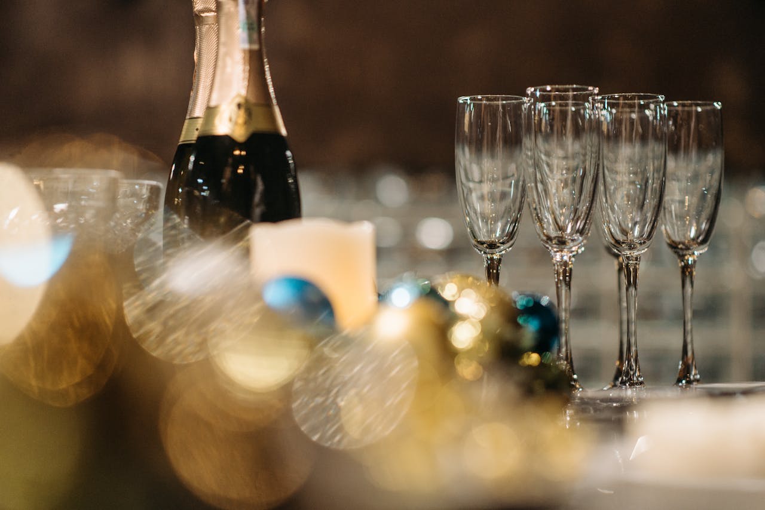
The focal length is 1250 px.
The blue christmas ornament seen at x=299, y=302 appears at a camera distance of 67.7 cm.
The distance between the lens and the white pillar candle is 80.8 cm.
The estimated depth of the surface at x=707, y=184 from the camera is 103.0 cm.
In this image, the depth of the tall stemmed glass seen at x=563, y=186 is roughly 97.7 cm.
